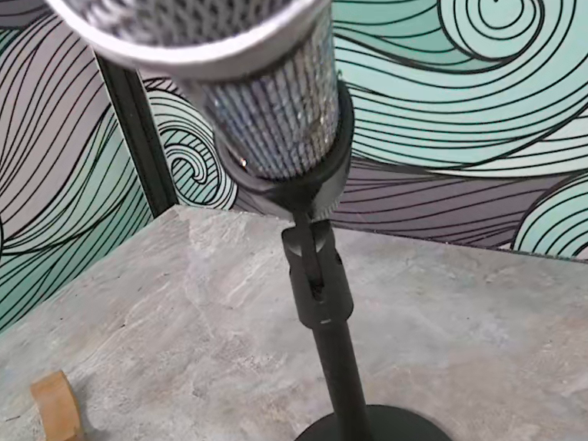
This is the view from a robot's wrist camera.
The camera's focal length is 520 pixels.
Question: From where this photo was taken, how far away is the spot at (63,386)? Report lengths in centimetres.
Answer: The depth is 32.8 cm.

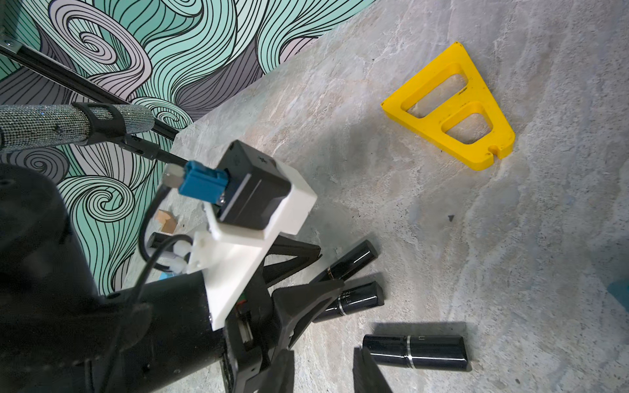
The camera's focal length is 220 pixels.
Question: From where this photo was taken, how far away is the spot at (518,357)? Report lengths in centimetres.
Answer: The depth is 14.9 cm.

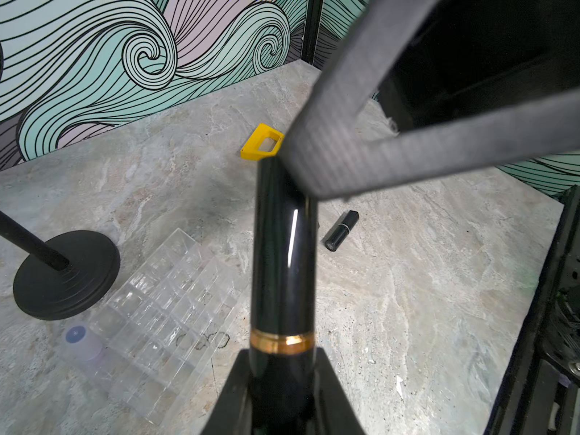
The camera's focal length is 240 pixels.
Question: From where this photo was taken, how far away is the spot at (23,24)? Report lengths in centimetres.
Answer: The depth is 34.9 cm.

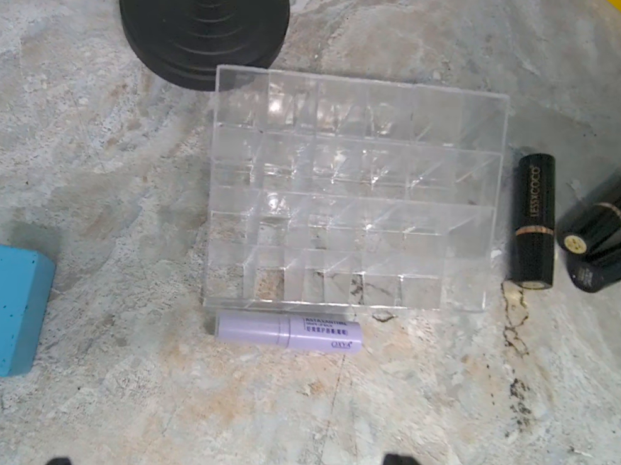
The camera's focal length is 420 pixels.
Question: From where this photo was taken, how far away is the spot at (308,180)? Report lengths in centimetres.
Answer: The depth is 27.3 cm.

